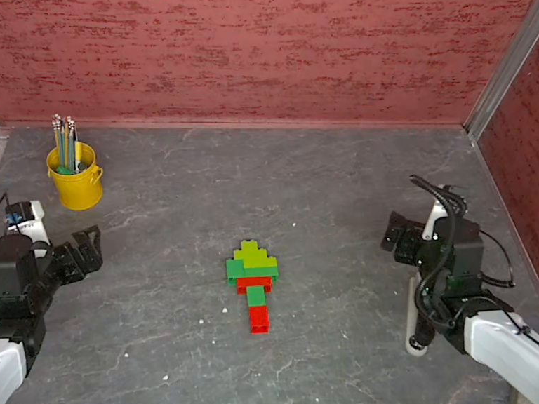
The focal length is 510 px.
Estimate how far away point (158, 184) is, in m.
1.12
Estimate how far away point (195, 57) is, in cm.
110.1
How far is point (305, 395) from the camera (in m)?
0.84
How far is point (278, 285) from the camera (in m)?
0.96
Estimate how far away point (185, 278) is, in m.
0.98
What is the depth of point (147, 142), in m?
1.21
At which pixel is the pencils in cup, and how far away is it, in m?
(66, 144), 1.003 m
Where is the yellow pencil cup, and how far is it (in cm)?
(80, 182), 101.4 cm
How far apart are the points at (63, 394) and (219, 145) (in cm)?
62.0
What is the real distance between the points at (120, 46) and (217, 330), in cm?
61.0
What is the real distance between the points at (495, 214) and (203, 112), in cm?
68.7
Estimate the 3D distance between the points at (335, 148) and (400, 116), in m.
0.20
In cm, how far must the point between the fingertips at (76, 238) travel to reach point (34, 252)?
18.3
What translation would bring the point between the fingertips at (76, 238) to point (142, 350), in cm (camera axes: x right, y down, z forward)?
11.1, 19.8, 1.9
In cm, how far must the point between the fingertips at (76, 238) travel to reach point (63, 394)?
25.7
